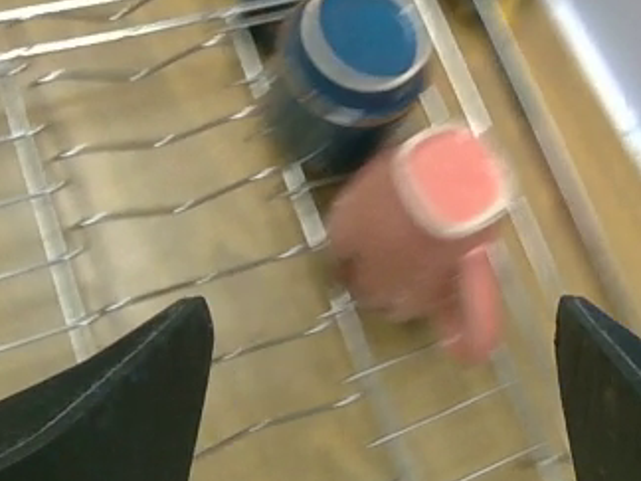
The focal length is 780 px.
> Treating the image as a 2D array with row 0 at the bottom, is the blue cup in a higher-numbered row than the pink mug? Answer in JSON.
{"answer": "yes"}
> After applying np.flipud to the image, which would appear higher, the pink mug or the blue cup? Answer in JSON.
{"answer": "the pink mug"}
